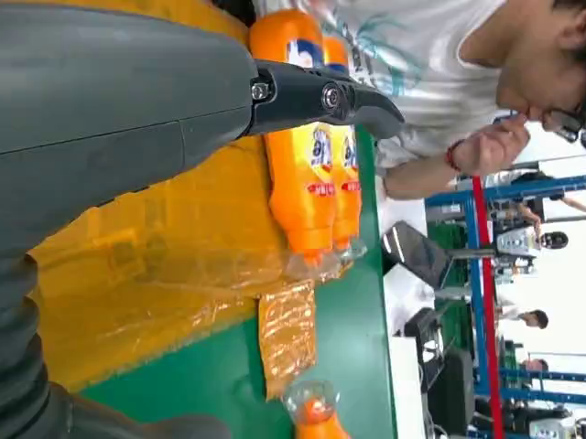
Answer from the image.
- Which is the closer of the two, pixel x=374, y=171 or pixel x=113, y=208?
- Pixel x=113, y=208.
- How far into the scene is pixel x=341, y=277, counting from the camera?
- 623 millimeters.
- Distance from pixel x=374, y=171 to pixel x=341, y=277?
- 276 millimeters.
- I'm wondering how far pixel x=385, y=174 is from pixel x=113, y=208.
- 668 millimeters.
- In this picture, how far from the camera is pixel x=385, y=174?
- 851 millimeters.
